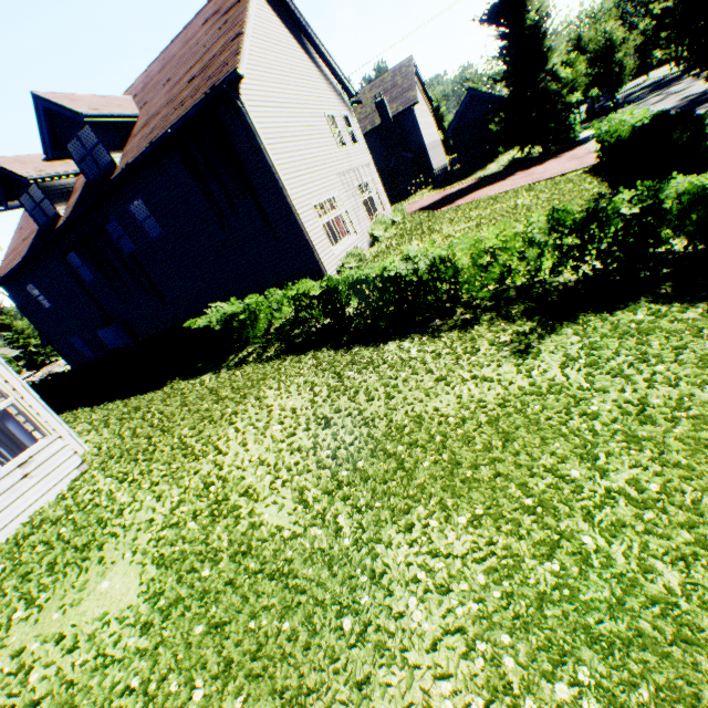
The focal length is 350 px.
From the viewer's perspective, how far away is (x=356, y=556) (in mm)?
3777

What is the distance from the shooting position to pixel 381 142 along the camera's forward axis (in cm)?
3566

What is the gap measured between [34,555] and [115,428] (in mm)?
3899

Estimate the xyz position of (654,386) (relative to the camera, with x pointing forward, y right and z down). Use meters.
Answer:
(4.39, 3.72, 0.40)

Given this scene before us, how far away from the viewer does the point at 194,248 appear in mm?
14695

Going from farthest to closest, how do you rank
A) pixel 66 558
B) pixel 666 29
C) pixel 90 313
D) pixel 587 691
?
pixel 90 313
pixel 666 29
pixel 66 558
pixel 587 691

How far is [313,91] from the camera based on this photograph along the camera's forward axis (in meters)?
15.5

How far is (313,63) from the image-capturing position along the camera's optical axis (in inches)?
637

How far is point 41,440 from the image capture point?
7062mm

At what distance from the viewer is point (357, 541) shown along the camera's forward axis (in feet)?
12.7

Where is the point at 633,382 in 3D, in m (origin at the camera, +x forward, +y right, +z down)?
(4.53, 3.57, 0.36)

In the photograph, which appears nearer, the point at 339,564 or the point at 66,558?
the point at 339,564

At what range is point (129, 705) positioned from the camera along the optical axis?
3178 mm

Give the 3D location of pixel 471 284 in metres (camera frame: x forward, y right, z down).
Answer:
(7.85, 2.61, -1.53)

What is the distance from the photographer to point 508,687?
8.16 ft

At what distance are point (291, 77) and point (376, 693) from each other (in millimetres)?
17917

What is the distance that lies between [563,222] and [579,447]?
4606 mm

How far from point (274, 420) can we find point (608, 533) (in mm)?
5077

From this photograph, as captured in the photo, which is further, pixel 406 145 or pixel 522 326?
pixel 406 145

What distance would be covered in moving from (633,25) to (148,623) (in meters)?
91.7

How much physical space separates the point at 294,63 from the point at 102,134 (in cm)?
814

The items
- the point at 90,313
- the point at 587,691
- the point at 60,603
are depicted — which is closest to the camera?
the point at 587,691

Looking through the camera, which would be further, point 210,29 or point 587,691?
point 210,29
